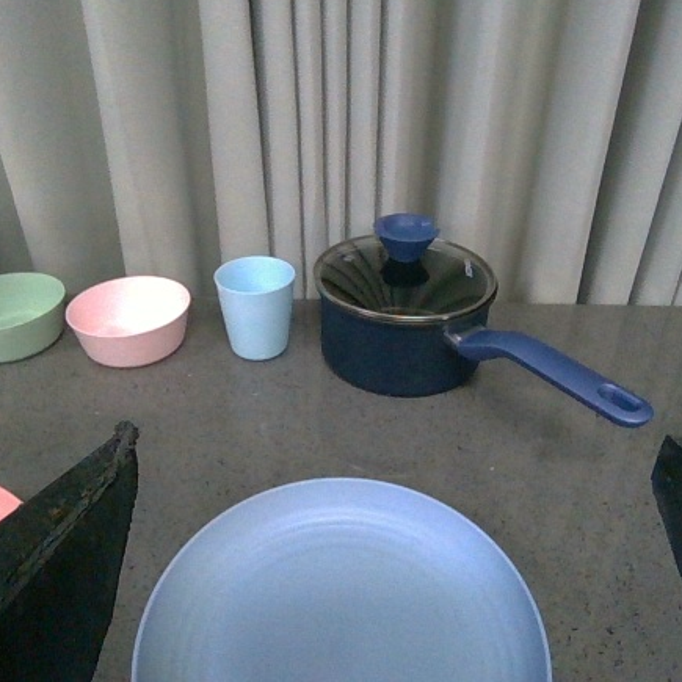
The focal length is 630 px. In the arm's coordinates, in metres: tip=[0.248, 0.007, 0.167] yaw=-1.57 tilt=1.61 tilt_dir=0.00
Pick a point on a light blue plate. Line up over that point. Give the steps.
Light blue plate: at (341, 588)
Where the gripper would land: below the picture
Gap right in the picture ≈ -0.015 m
Gap up in the picture ≈ 0.183 m
Picture right, in the arm's axes = (cos(yaw), sin(yaw)) = (cos(-1.57), sin(-1.57)) = (0.001, -1.000)
Picture up, in the arm's axes = (-sin(yaw), cos(yaw)) = (1.000, 0.001)
Move = gap right × picture right + gap up × picture up = -0.015 × (0.001, -1.000) + 0.183 × (1.000, 0.001) = (0.183, 0.015) m
Goal = tip + move = (0.248, 0.007) + (0.183, 0.015) = (0.431, 0.022) m
Distance to move = √(0.183² + 0.015²) = 0.184 m
Lined up to begin with (within 0.02 m)? 0.184 ≥ 0.02, so no
